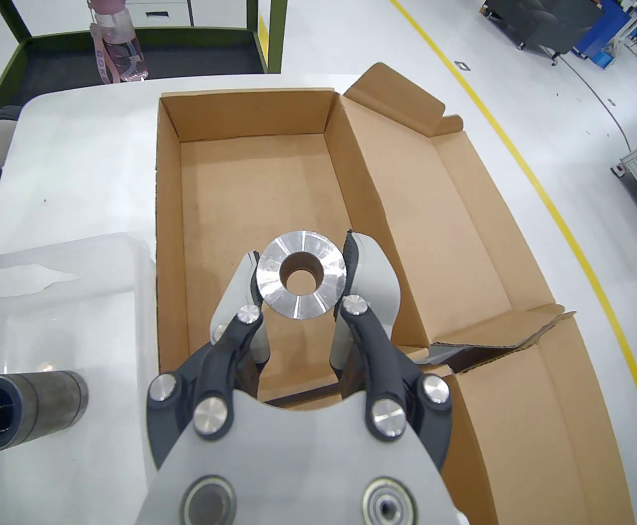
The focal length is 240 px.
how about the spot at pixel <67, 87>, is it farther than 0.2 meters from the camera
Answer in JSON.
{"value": true}

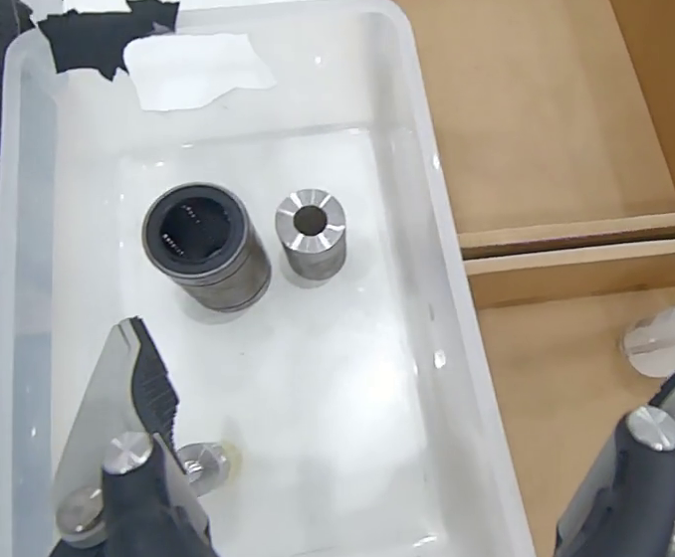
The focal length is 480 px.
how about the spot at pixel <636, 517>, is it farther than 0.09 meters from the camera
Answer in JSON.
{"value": false}

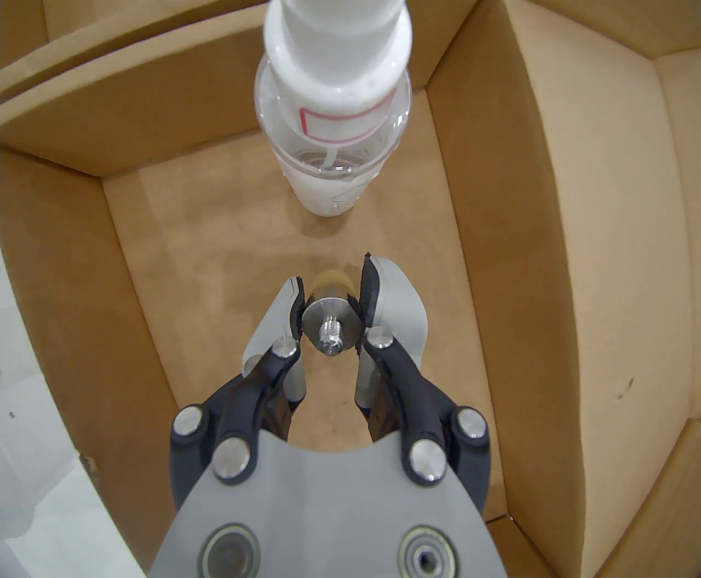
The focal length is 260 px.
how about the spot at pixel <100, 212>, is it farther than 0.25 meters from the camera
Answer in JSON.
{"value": false}

